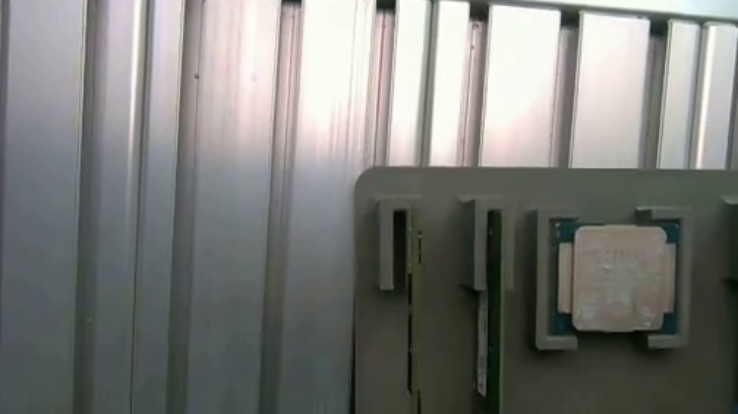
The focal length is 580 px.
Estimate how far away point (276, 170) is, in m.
0.249
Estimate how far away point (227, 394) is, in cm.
24.9
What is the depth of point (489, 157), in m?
0.248
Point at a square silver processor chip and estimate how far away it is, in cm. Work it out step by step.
Pixel: (621, 284)
Edges: (620, 226), (620, 331)
Size in pixels = 331 − 226 = 105 px
True size ≈ 4.3 cm
Depth = focal length × true size ÷ size in pixels = 580 × 4.3 ÷ 105 = 23.8 cm
